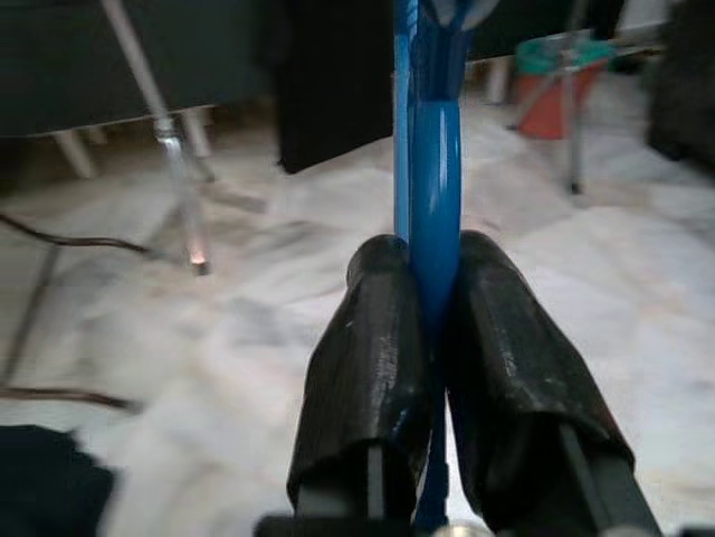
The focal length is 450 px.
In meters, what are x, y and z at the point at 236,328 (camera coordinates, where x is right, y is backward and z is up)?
(-0.272, -1.014, -0.143)

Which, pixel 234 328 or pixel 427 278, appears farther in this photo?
pixel 234 328

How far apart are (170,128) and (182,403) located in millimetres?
633

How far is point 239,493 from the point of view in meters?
0.799

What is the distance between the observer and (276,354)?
0.960 m

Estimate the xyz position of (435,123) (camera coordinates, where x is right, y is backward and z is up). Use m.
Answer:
(0.012, -0.074, 0.023)

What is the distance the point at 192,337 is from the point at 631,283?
0.997 m

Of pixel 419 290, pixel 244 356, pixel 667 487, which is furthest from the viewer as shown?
pixel 244 356

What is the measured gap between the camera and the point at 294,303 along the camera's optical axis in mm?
1055

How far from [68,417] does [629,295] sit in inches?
47.36

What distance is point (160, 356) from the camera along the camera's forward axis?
97.3 centimetres

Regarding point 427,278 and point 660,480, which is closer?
point 427,278

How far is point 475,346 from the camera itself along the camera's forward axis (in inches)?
2.46

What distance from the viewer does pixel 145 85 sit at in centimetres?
100.3

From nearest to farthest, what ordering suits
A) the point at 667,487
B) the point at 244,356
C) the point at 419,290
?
the point at 419,290
the point at 667,487
the point at 244,356

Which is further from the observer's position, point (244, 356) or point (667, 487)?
point (244, 356)

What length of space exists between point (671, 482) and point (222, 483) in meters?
0.773

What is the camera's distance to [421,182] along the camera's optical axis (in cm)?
7.5

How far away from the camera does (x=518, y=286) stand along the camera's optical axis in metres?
0.069

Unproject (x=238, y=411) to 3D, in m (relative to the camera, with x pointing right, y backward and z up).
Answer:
(-0.232, -0.881, -0.285)

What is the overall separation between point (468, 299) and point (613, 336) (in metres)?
1.023

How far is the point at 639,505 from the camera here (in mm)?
63

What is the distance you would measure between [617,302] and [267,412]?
78.1cm
